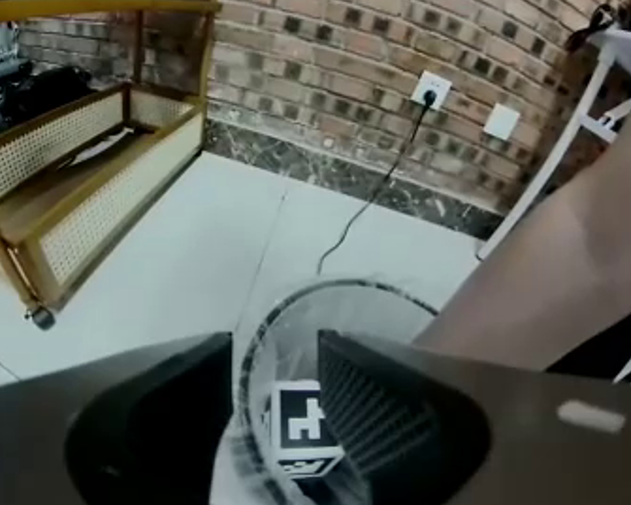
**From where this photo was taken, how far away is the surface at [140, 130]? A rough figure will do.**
75 cm.

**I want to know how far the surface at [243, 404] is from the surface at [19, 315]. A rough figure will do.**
46 cm.

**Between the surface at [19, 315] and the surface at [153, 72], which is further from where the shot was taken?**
The surface at [153, 72].

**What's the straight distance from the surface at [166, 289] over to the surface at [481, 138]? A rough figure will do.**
91 cm.

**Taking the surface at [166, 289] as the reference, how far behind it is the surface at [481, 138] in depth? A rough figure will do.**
27 cm.

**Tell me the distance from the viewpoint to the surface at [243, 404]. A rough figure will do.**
19 cm.

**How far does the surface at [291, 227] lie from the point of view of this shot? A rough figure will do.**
73 cm.

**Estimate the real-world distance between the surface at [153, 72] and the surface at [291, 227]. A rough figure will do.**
65 cm.

